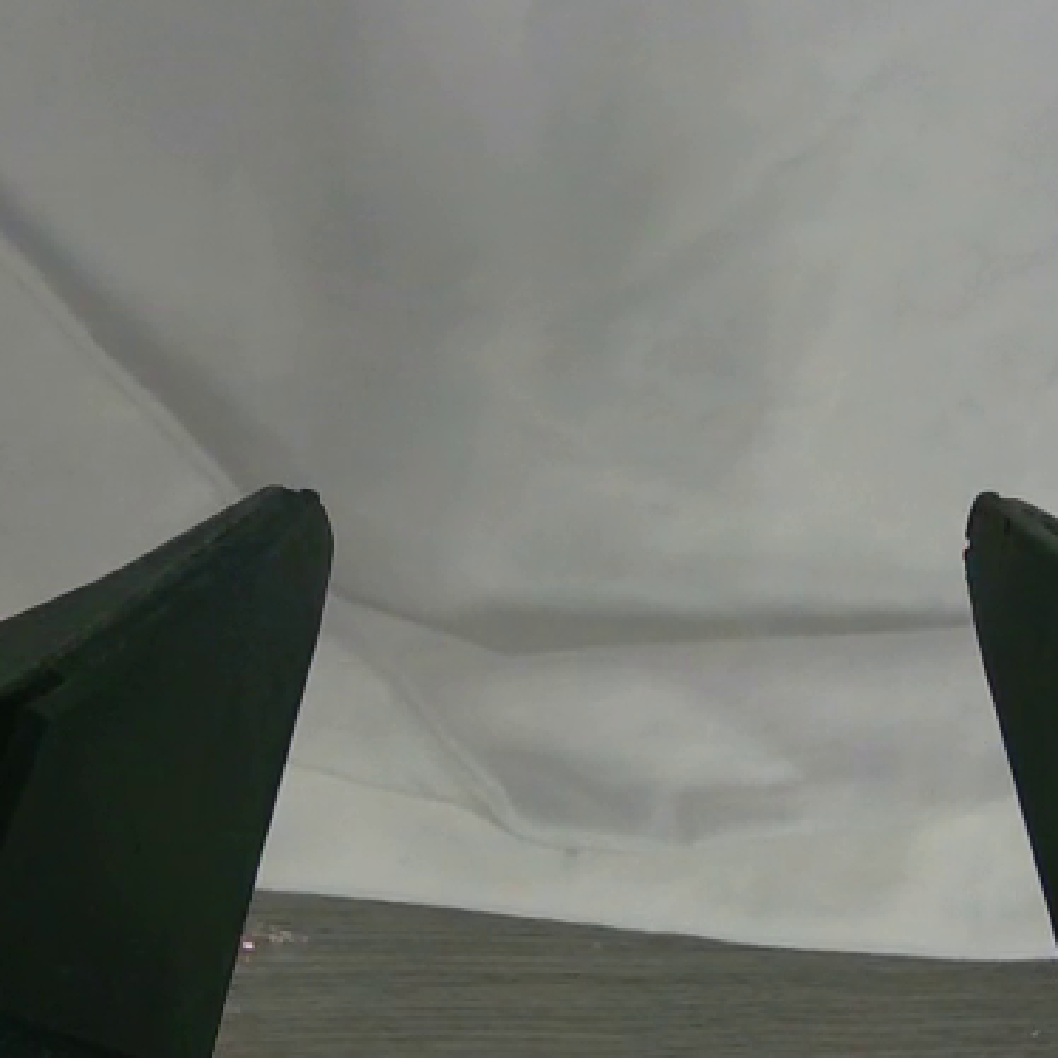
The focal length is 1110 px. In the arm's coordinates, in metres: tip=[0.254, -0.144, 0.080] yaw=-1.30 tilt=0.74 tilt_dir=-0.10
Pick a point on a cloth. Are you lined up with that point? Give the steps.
Cloth: at (652, 151)
Going straight down, the gripper lands at: (538, 418)
Offset right in the image ≈ 0.021 m
Offset up in the image ≈ 0.049 m
Image right, in the arm's axes = (cos(yaw), sin(yaw)) = (cos(-1.30), sin(-1.30)) = (0.267, -0.964)
Image up, in the arm's axes = (-sin(yaw), cos(yaw)) = (0.964, 0.267)
Move = offset right × image right + offset up × image up = 0.021 × (0.267, -0.964) + 0.049 × (0.964, 0.267) = (0.053, -0.007) m
Target = tip + move = (0.254, -0.144) + (0.053, -0.007) = (0.307, -0.151) m
Distance to move = √(0.053² + (-0.007)²) = 0.053 m
Lined up (within 0.02 m)? 0.053 ≥ 0.02, so no
